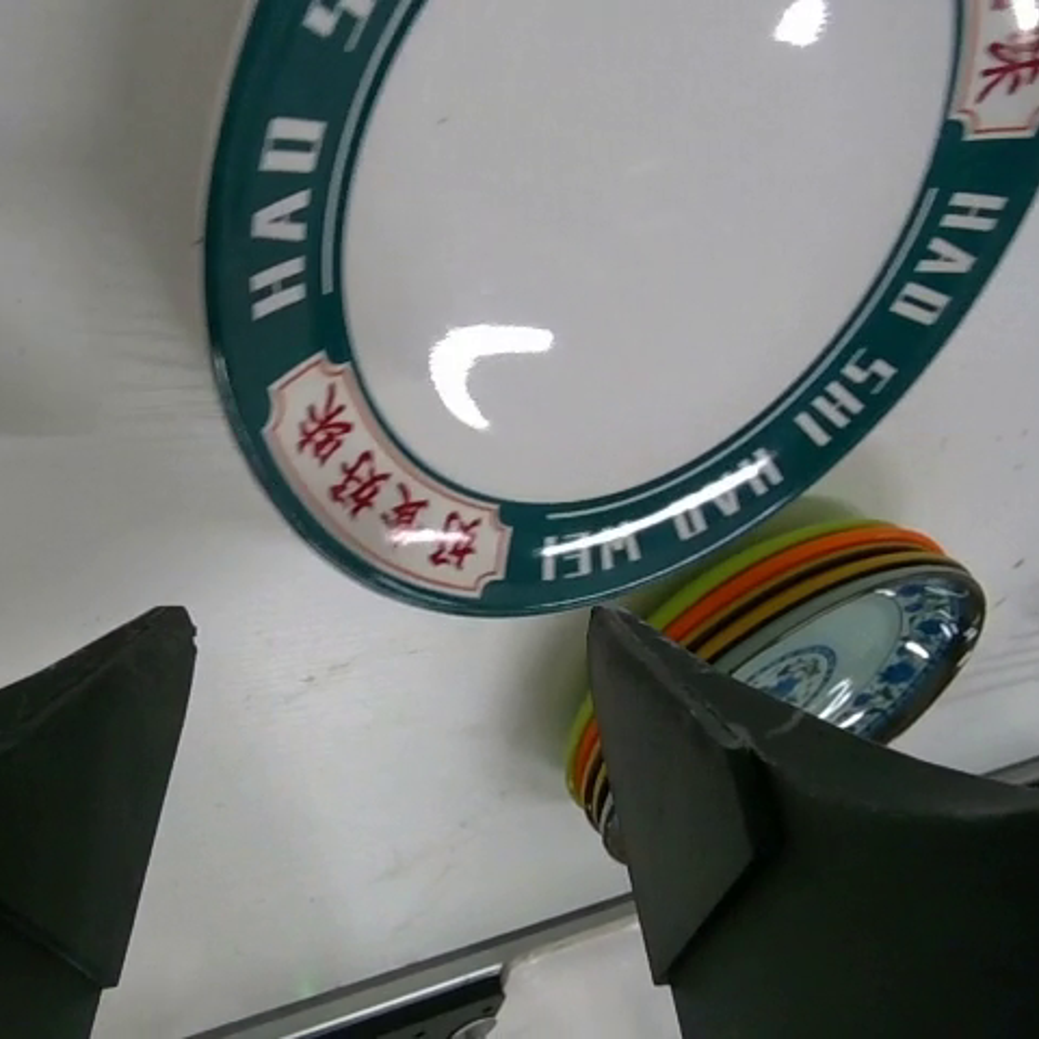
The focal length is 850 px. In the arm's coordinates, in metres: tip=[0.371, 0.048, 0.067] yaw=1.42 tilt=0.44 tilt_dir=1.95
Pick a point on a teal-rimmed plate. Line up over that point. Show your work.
Teal-rimmed plate: at (585, 282)
Going straight down, the gripper lands at: (337, 537)
Gap right in the picture ≈ 0.064 m
Gap up in the picture ≈ 0.035 m
Picture right, in the arm's axes = (cos(yaw), sin(yaw)) = (cos(1.42), sin(1.42)) = (0.150, 0.989)
Picture up, in the arm's axes = (-sin(yaw), cos(yaw)) = (-0.989, 0.150)
Move = gap right × picture right + gap up × picture up = 0.064 × (0.150, 0.989) + 0.035 × (-0.989, 0.150) = (-0.025, 0.069) m
Target = tip + move = (0.371, 0.048) + (-0.025, 0.069) = (0.346, 0.117) m
Length of the move = √((-0.025)² + 0.069²) = 0.073 m
Already lined up (within 0.02 m)? 0.073 ≥ 0.02, so no
